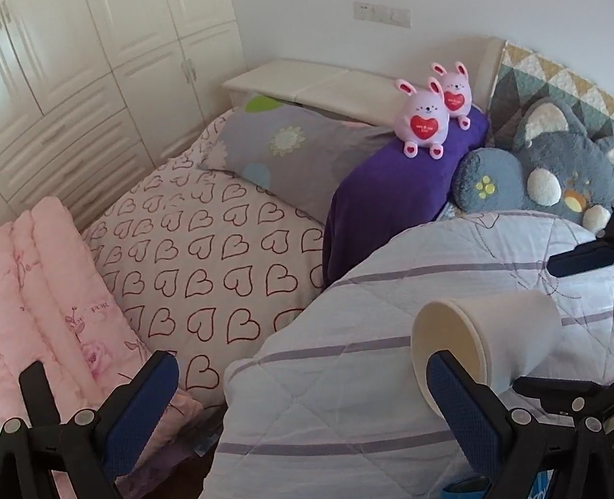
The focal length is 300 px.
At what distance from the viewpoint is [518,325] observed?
0.129m

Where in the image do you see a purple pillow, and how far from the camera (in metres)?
(385, 190), 0.521 metres

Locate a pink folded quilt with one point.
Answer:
(15, 316)

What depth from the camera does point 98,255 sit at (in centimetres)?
88.5

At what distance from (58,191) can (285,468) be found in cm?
164.1

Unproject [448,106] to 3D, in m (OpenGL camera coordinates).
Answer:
(0.349, 0.357, -0.627)

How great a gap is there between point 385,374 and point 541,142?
0.756 meters

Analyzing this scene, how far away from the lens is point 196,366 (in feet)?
2.048

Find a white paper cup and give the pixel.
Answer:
[492,336]

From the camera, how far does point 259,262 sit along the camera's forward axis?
2.581 feet

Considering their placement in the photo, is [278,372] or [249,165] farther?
[249,165]

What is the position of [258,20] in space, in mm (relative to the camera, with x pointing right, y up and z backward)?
(-260, 1280, -1294)

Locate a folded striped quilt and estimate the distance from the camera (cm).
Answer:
(356, 409), 16.9 cm

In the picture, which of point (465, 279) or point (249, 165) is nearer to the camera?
point (465, 279)

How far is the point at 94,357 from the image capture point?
0.454 meters

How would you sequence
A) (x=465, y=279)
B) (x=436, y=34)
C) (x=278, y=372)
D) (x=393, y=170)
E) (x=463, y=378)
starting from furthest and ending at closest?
1. (x=436, y=34)
2. (x=393, y=170)
3. (x=465, y=279)
4. (x=278, y=372)
5. (x=463, y=378)

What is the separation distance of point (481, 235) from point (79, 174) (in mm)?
1669

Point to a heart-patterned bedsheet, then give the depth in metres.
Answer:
[210,258], 0.816 metres

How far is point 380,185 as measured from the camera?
524mm

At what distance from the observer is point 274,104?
1.032 m

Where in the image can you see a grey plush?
[551,170]

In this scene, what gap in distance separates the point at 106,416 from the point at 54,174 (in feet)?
5.313

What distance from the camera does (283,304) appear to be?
0.705 metres
